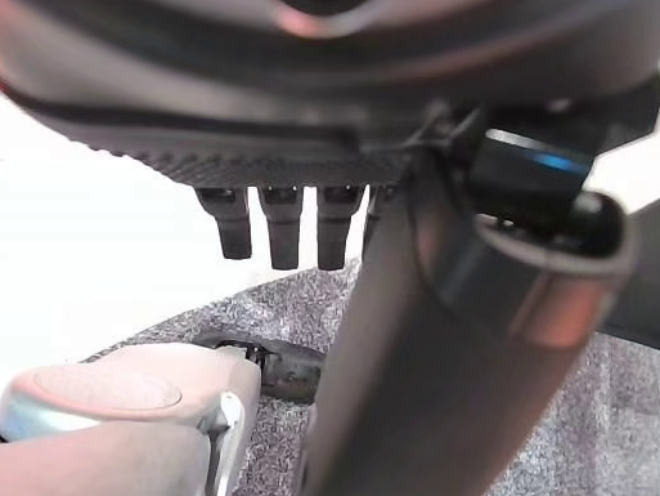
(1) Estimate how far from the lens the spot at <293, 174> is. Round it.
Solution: I'd estimate 8 centimeters.
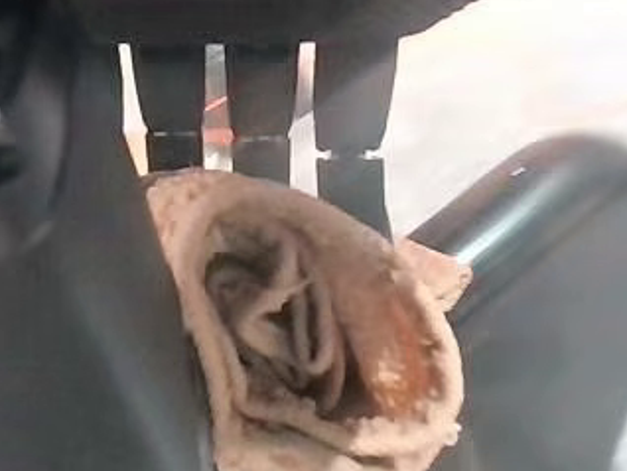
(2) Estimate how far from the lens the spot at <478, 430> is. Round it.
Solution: I'd estimate 16 centimeters.
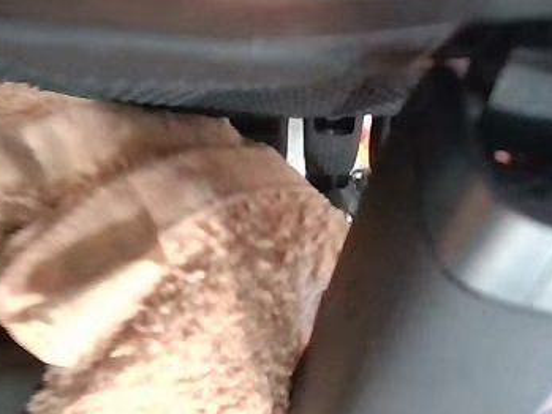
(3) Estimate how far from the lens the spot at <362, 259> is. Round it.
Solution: I'd estimate 7 centimeters.
